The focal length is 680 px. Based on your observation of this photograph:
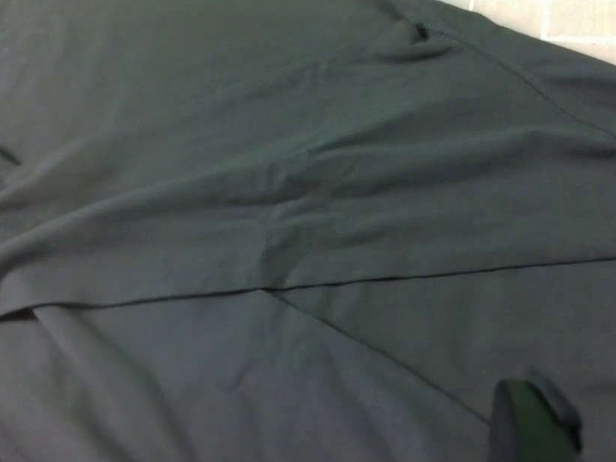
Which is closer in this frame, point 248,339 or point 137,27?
point 248,339

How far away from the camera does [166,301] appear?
385 mm

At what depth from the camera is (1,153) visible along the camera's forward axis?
1.523ft

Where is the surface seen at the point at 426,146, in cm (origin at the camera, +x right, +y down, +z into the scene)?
(6.8, -4.8, 39.1)

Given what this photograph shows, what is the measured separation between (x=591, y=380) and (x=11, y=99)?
412 millimetres

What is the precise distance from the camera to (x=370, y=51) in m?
0.431

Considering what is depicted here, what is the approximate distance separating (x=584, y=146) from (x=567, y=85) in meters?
0.042

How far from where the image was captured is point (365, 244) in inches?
14.65

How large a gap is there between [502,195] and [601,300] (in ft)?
0.247

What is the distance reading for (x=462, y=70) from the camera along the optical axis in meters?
0.410

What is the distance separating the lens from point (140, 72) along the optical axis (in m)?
0.467

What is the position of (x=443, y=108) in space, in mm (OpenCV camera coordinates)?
(80, -72, 401)

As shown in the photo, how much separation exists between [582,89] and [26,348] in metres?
0.349

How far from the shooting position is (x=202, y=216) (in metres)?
0.404

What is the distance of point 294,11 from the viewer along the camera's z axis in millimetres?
462

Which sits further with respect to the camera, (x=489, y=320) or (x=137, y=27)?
(x=137, y=27)

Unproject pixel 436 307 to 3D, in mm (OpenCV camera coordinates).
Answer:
(66, 39, 347)

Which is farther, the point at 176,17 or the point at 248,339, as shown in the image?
the point at 176,17

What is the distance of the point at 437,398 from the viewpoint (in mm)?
326

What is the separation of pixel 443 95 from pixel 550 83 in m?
0.060

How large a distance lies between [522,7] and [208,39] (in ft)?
0.672
